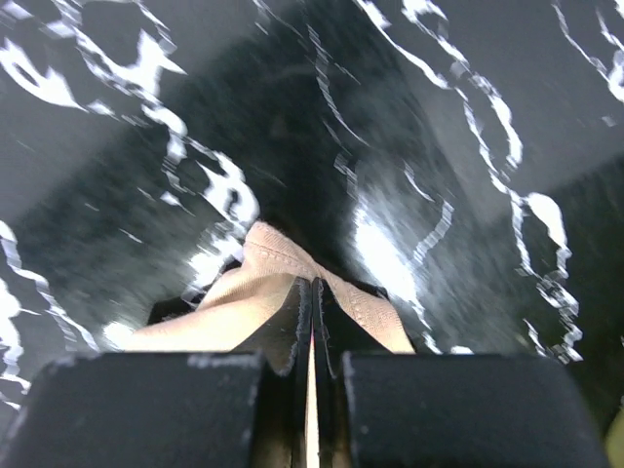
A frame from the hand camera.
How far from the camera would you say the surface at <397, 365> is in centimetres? 3.4 cm.
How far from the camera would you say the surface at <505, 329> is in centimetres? 16.8 cm.
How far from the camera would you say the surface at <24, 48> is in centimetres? 12.6 cm.
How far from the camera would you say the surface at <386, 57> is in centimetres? 13.0 cm.
